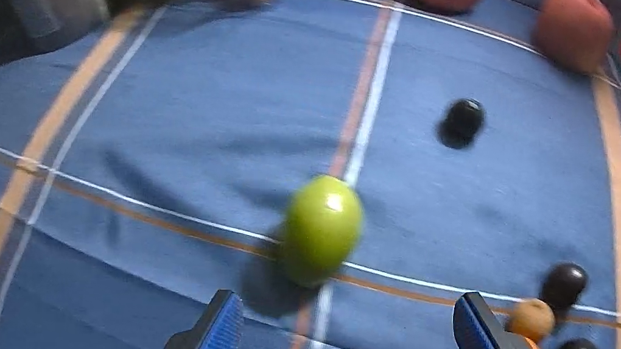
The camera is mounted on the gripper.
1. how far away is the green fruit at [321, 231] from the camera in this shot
Maybe 16.6 cm.
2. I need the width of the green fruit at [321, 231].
That'd be about 3.7 cm.
